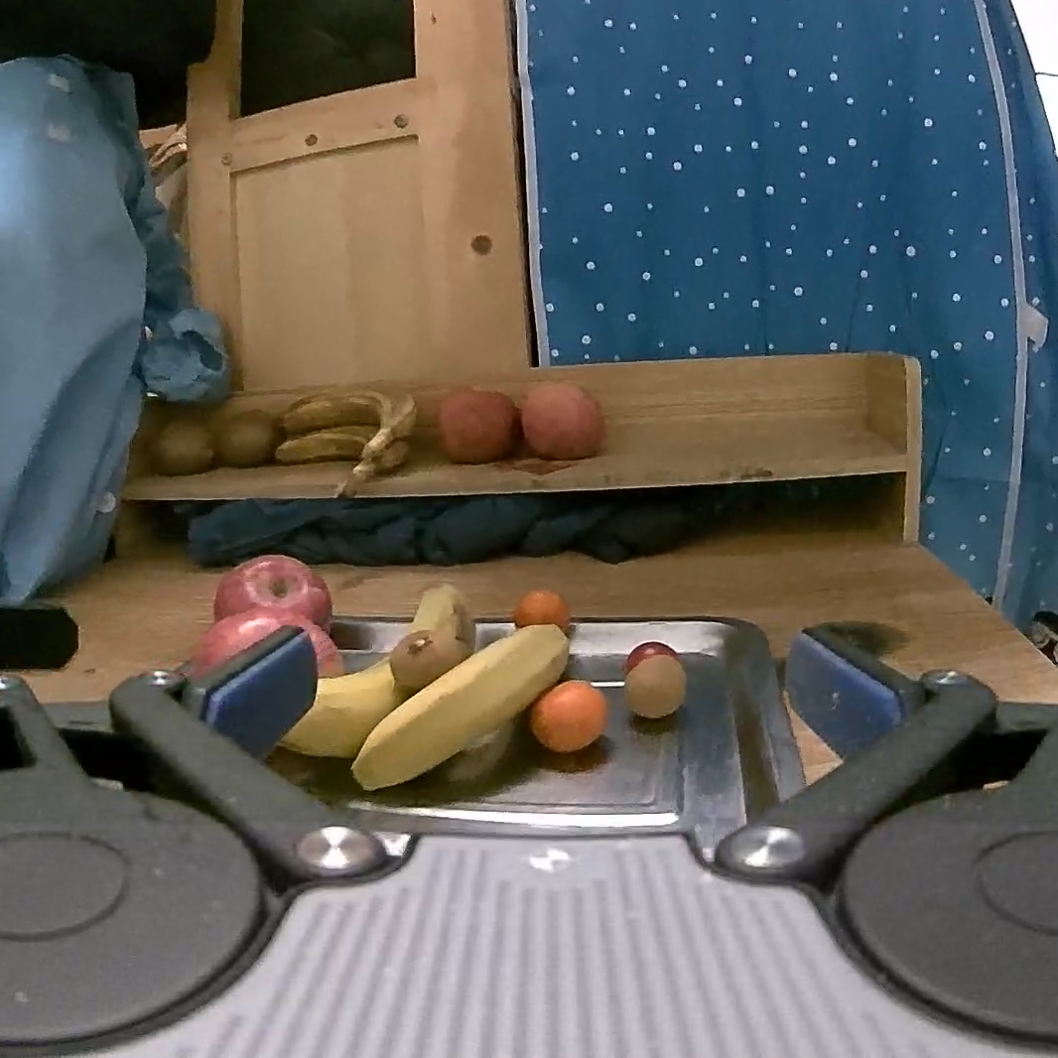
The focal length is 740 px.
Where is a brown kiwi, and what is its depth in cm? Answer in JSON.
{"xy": [420, 657], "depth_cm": 29.2}
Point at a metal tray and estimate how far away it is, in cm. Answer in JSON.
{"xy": [723, 759], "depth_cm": 27.4}
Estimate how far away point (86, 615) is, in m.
0.460
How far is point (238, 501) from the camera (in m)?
0.573
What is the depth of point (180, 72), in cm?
63.5
